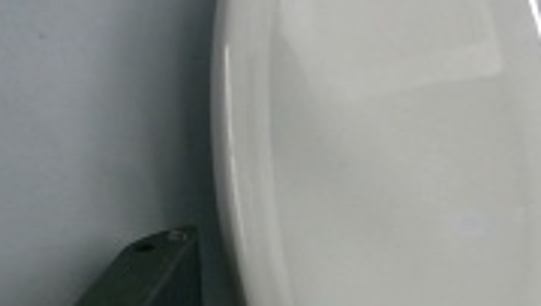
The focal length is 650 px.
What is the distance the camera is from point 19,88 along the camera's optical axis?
0.322 feet

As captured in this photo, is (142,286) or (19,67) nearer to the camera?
(142,286)

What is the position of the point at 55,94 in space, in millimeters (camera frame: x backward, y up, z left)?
(-102, 8, 32)

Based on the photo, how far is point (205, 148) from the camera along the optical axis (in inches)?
4.87

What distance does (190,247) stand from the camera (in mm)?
87

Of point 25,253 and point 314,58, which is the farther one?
point 314,58

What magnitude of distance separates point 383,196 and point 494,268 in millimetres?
70

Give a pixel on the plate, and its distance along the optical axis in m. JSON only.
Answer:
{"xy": [410, 214], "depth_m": 0.172}

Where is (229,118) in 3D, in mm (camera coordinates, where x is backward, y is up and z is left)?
(-107, 5, 6)

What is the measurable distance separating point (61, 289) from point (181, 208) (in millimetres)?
27

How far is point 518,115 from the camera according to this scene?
239mm

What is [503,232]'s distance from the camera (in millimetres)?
218

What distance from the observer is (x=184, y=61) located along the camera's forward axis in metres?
0.123

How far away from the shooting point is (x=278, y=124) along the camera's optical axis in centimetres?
13.6

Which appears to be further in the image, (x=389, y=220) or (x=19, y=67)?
(x=389, y=220)

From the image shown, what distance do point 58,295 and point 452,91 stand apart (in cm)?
14.3

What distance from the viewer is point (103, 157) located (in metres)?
0.107

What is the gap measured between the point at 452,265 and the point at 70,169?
0.405 ft
